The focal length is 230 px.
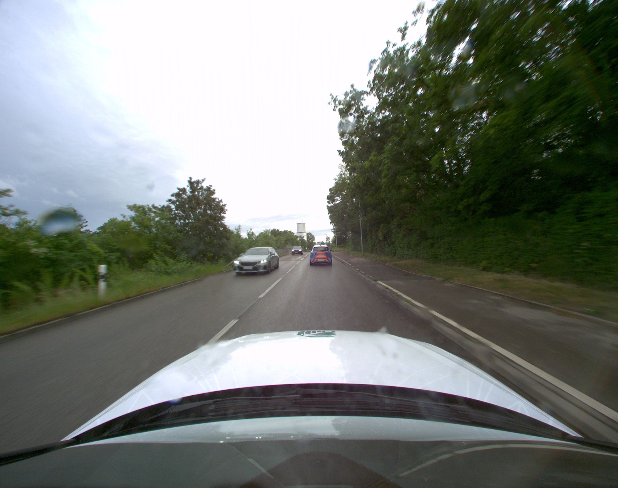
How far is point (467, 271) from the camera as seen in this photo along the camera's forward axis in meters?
8.99

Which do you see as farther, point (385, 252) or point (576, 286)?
point (385, 252)

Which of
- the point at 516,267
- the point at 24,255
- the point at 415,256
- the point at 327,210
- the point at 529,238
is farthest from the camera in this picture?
the point at 327,210

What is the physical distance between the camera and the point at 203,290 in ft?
27.6

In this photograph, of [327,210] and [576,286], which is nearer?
[576,286]

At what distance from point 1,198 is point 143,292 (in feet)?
20.6

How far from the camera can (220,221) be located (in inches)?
660

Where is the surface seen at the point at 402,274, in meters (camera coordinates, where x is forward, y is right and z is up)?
(10.80, 4.14, -1.46)

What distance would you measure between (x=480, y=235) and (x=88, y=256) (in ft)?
54.6

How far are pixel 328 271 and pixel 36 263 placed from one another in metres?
13.3

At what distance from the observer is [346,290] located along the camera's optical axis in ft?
25.4

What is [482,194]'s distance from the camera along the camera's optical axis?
357 inches

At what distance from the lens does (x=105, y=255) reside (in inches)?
432

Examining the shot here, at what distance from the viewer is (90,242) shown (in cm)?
1132

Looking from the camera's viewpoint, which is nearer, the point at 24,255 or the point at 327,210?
the point at 24,255

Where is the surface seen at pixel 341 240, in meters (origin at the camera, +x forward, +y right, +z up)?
(64.71, 7.76, 0.61)

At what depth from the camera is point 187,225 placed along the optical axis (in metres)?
16.9

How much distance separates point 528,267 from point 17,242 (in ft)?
62.1

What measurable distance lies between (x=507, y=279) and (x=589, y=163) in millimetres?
3804

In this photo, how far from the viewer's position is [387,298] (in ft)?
21.5

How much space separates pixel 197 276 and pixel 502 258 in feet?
41.0

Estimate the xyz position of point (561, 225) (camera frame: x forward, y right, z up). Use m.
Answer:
(6.02, 6.48, 0.45)

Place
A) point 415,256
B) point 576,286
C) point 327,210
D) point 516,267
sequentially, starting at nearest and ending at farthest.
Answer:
point 576,286
point 516,267
point 415,256
point 327,210
